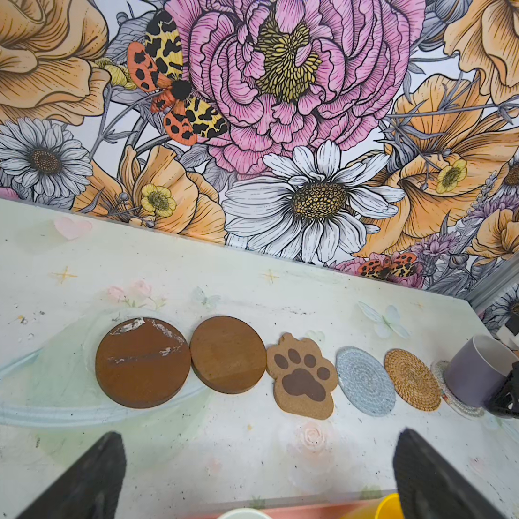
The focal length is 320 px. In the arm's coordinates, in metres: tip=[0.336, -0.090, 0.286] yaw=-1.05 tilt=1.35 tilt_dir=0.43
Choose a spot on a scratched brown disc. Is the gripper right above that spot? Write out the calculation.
Scratched brown disc: pixel (143, 358)
Going straight down, the gripper lands: below the picture
Offset right in the picture ≈ -0.046 m
Offset up in the picture ≈ 0.190 m
Picture right, in the arm's axes = (cos(yaw), sin(yaw)) = (cos(-1.05), sin(-1.05)) = (0.498, -0.867)
Picture up, in the arm's axes = (-sin(yaw), cos(yaw)) = (0.867, 0.498)
Move = offset right × picture right + offset up × picture up = -0.046 × (0.498, -0.867) + 0.190 × (0.867, 0.498) = (0.142, 0.135) m
Target = tip + move = (0.336, -0.090) + (0.142, 0.135) = (0.478, 0.045) m
Distance to move = √(0.142² + 0.135²) = 0.196 m
Lined up (within 0.02 m)? 0.196 ≥ 0.02, so no
